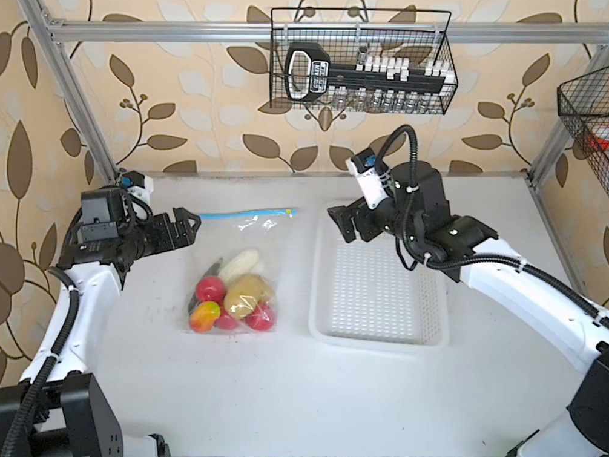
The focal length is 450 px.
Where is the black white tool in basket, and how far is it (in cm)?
(310, 74), 84.9 cm
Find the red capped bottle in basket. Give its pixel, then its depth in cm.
(603, 137), 82.1 cm
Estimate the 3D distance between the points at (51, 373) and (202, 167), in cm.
87.5
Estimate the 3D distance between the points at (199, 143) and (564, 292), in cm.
93.1
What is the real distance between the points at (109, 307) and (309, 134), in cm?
73.2
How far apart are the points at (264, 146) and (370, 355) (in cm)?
59.8
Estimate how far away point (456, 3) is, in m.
0.899
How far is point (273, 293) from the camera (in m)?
0.994
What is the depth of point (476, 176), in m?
1.228
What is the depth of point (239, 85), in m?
1.038
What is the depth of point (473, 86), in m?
1.049
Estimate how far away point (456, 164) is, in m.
1.233
